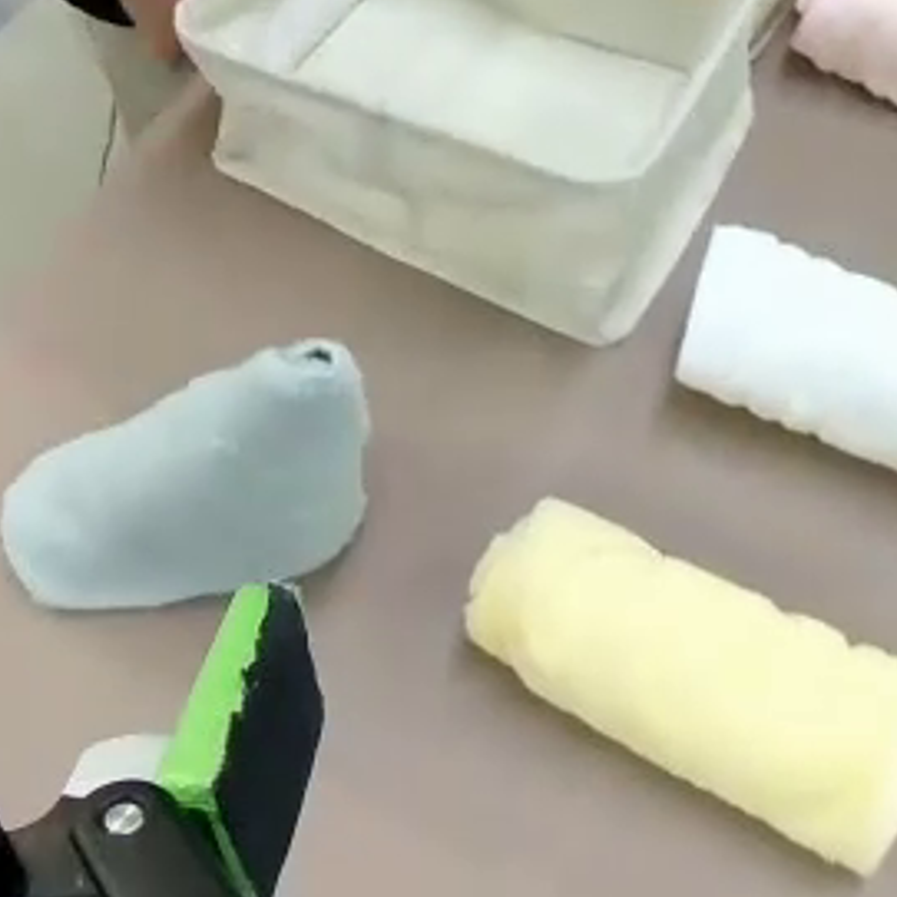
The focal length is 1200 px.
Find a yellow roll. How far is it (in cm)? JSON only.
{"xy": [799, 726], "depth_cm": 48.9}
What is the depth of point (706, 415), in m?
0.643
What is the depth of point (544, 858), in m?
0.514
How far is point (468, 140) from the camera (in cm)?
55.9
